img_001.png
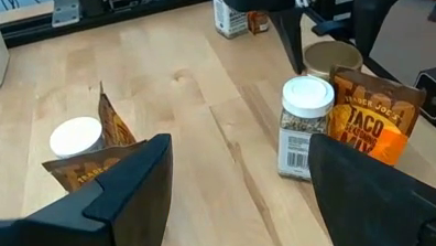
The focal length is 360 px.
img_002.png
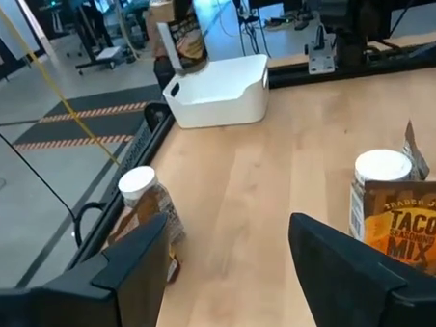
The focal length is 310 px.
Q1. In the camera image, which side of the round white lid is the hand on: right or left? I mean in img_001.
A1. left

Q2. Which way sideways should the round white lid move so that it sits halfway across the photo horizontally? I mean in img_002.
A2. right

